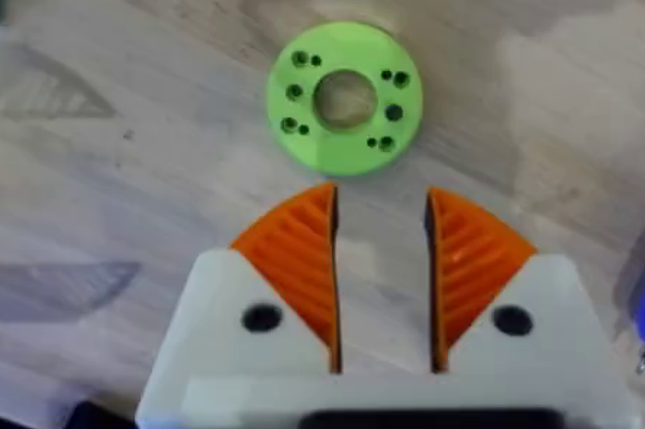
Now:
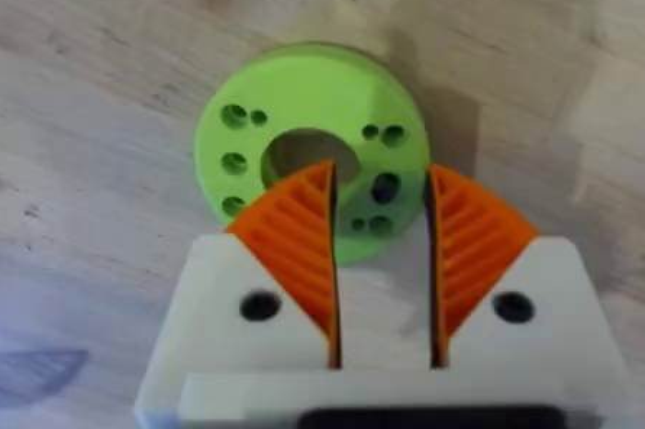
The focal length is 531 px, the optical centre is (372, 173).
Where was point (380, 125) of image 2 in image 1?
[393, 70]
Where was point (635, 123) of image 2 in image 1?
[551, 88]
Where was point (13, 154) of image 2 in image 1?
[128, 89]
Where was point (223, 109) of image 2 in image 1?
[295, 54]
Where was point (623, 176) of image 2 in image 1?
[546, 125]
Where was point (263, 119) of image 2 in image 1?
[318, 61]
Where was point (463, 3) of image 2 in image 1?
[447, 3]
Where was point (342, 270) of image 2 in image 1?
[354, 192]
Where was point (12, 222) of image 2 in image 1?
[111, 144]
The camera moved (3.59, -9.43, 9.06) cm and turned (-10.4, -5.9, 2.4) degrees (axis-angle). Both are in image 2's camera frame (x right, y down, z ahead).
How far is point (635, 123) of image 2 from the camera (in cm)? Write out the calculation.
In image 1: (551, 88)
Lens distortion: small
With the camera's turn undone = (551, 88) rotated by (10.4, 5.9, -2.4) degrees = (619, -31)
Disparity in y = -31 - 123 = -154 px
Pixels from centre = -31 - 173 = -204 px
Depth = (focal length · move down - pixels from centre · move ahead) / disparity = (531 · (-9.43) - (-204) · 9.06) / (-154) = (-5007.33 - (-1848.24)) / (-154) = -3159.09 / (-154) = 20.5 cm
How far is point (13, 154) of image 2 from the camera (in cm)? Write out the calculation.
In image 1: (128, 89)
Lens distortion: small
With the camera's turn undone = (128, 89) rotated by (10.4, 5.9, -2.4) degrees = (177, 1)
Disparity in x = 177 - 13 = 164 px
Pixels from centre = 177 - 372 = -195 px
Depth = (focal length · move right - pixels from centre · move ahead) / disparity = (531 · 3.59 - (-195) · 9.06) / 164 = (1906.29 - (-1766.7)) / 164 = 3672.99 / 164 = 22.4 cm
